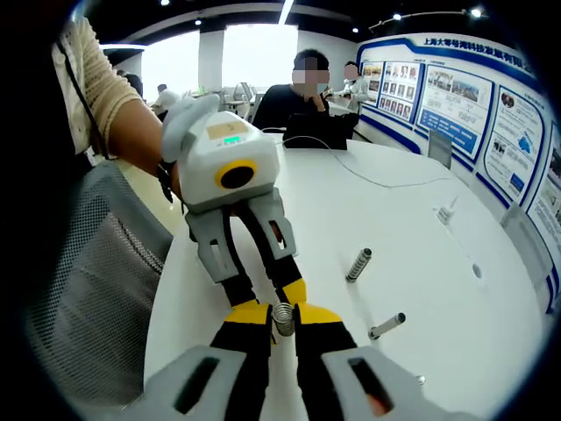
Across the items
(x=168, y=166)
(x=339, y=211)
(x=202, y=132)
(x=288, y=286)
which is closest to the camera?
(x=202, y=132)

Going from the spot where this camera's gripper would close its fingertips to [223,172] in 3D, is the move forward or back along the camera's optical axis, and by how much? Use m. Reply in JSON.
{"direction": "back", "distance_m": 0.021}

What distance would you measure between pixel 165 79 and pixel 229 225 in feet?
16.416

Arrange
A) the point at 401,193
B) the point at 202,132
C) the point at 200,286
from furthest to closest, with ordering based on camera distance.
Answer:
1. the point at 401,193
2. the point at 200,286
3. the point at 202,132

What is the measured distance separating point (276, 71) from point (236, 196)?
4.455m

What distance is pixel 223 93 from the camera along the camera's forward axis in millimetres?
3419

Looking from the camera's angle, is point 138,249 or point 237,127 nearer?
point 237,127

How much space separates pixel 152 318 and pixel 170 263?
0.087m

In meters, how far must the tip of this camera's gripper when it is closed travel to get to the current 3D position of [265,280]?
0.100

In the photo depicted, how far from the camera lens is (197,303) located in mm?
185

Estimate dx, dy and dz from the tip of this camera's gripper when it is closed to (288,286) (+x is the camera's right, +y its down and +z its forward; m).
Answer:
(0.000, -0.005, 0.019)

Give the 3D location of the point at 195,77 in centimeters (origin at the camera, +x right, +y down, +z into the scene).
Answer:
(-205.9, -324.6, 301.8)

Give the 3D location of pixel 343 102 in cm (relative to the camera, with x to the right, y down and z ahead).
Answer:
(86.9, -167.3, 221.8)

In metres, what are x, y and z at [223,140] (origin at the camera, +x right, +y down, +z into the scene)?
(-0.035, -0.045, 0.098)

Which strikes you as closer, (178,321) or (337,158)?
(178,321)

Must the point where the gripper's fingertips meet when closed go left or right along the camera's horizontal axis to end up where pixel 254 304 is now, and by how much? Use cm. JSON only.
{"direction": "left", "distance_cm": 2.6}

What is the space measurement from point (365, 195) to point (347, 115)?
205.1 cm

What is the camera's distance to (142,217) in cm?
21.0

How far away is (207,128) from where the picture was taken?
10.1 cm

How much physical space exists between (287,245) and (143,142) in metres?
0.215

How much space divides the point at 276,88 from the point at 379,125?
9.503ft

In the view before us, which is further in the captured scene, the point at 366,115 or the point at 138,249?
the point at 366,115

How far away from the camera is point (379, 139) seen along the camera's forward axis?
2.941m

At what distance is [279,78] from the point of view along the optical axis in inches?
130.52

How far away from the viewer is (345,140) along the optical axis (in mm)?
587

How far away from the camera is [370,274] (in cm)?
23.2

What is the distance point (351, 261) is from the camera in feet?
0.819
